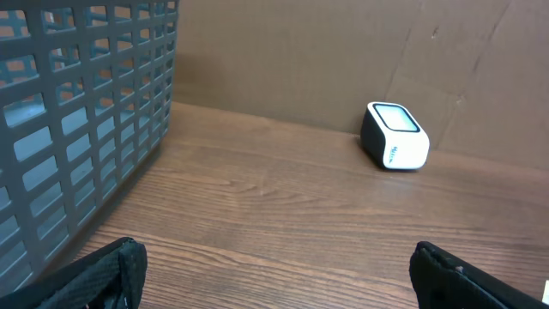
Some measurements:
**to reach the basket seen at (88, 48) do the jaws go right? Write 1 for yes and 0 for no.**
0

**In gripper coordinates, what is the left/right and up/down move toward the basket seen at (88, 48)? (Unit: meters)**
left: 0.137, then up: 0.054

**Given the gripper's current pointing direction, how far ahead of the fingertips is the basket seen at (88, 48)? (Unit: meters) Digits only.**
0.144

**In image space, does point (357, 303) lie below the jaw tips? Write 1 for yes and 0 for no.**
1

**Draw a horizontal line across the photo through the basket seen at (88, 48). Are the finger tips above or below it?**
below

